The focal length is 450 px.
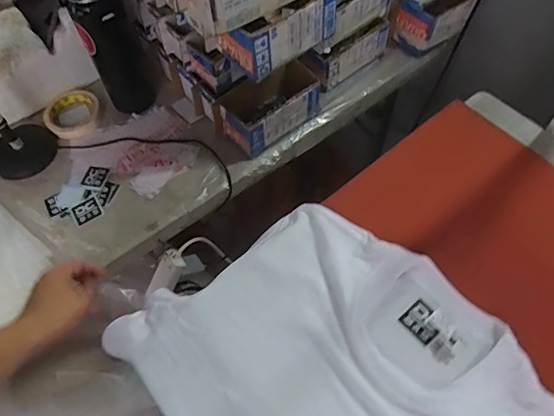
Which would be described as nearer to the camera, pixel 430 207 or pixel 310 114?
pixel 430 207

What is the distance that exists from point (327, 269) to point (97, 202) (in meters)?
0.425

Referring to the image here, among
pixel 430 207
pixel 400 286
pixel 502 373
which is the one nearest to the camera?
pixel 502 373

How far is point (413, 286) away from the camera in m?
0.490

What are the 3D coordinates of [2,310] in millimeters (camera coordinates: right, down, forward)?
(-396, 147, 655)

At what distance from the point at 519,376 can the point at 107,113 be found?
2.419 ft

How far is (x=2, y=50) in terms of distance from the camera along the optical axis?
2.489ft

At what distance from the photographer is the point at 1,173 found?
0.766m

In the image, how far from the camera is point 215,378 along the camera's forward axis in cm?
46.0

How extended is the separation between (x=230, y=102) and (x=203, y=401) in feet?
1.586

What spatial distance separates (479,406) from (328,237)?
0.737ft

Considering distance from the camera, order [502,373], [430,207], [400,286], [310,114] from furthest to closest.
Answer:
[310,114]
[430,207]
[400,286]
[502,373]

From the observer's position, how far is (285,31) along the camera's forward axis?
1.925 feet

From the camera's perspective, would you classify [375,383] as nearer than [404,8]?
Yes

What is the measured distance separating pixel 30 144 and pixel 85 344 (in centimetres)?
45.2

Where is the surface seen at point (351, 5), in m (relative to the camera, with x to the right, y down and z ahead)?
(0.120, -0.328, 0.736)

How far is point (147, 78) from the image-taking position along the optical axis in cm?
89.8

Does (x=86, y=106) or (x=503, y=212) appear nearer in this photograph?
(x=503, y=212)

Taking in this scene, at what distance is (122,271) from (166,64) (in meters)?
0.491

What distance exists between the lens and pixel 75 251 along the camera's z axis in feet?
2.250

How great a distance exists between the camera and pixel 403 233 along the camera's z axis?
1.792 ft

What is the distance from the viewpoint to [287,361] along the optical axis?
464 millimetres

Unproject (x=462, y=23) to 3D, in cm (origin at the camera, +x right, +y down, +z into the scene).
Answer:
(35.3, -35.2, 86.6)
